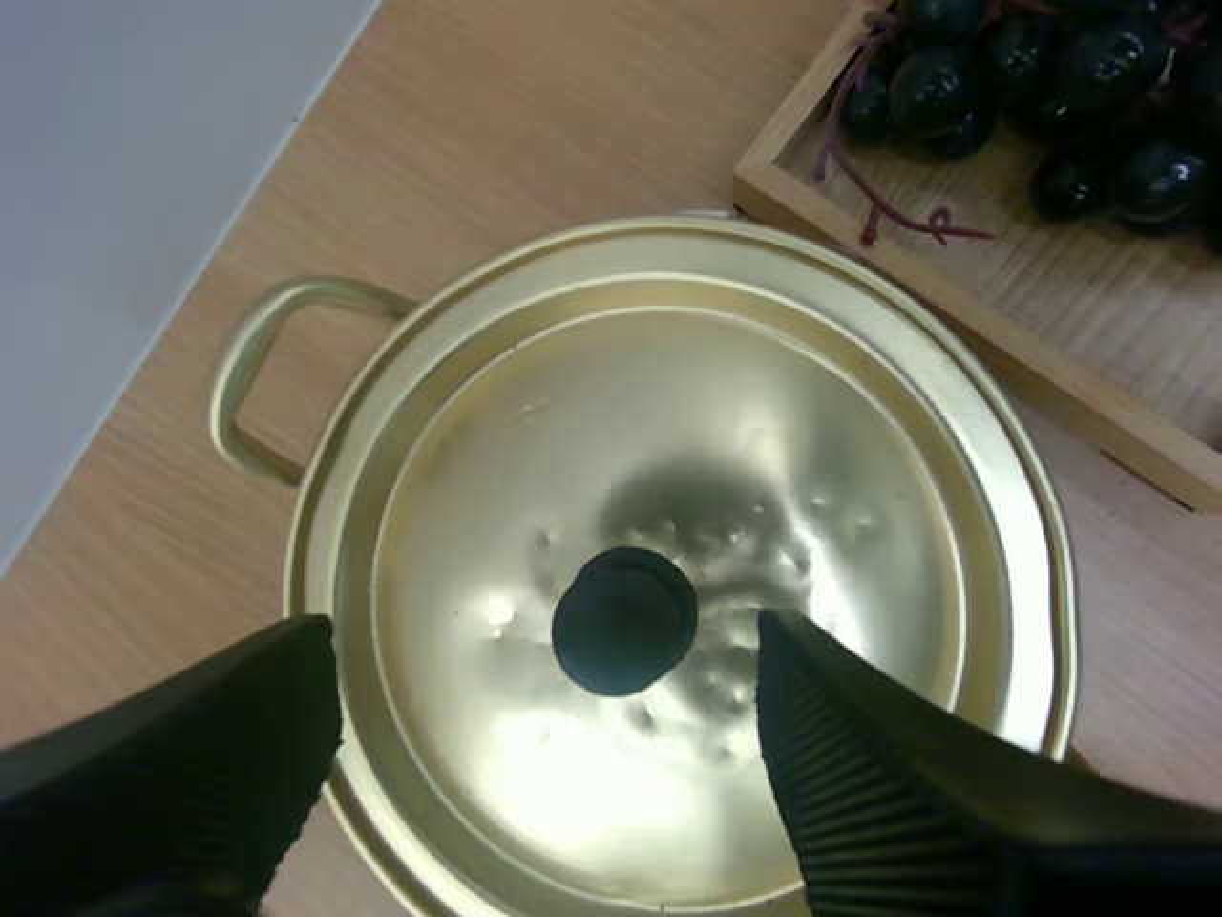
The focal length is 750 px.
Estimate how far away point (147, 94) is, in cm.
27.5
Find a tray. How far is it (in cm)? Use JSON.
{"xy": [1096, 319], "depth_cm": 20.5}
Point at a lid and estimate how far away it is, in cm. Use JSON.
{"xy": [701, 392], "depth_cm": 16.4}
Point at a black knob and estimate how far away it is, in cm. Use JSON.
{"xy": [625, 616], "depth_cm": 13.4}
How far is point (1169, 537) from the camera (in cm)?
20.8
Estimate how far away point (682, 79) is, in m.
0.239
